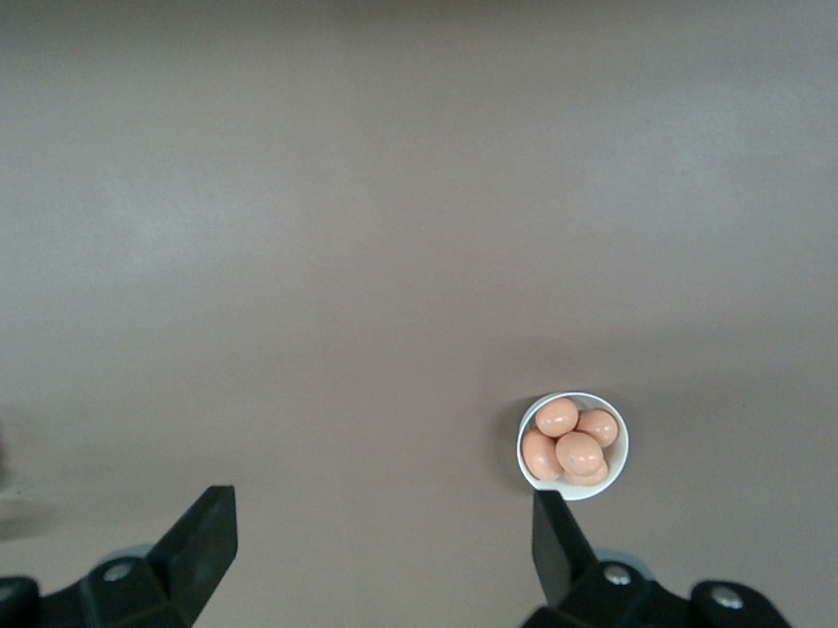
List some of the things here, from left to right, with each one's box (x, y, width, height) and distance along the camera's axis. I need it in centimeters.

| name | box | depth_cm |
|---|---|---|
| white bowl | [517, 392, 111, 109] | 54.0 |
| brown egg | [521, 429, 41, 52] | 53.5 |
| brown egg | [536, 398, 43, 39] | 52.7 |
| brown egg | [556, 432, 48, 44] | 51.0 |
| brown egg | [564, 462, 45, 25] | 53.1 |
| brown egg | [576, 410, 43, 37] | 53.1 |

